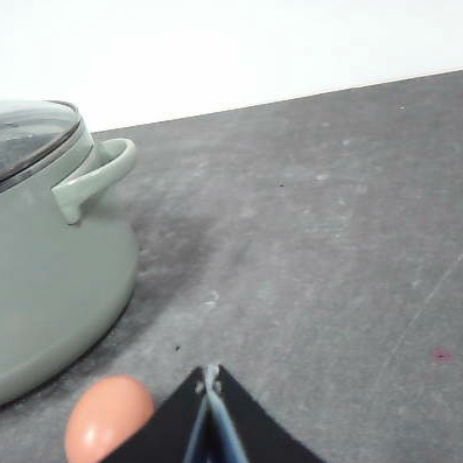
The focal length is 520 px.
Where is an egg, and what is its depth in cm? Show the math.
Position in the image: (116, 407)
Opposite edges: (65, 449), (142, 385)
Size in pixels = √((142 − 65)² + (449 − 385)²) = 100 px
True size ≈ 4.9 cm
Distance from the camera = focal length × true size ÷ size in pixels = 520 × 4.9 ÷ 100 = 25.5 cm
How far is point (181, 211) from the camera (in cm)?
53.1
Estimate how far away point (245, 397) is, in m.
0.109
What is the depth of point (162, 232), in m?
0.500
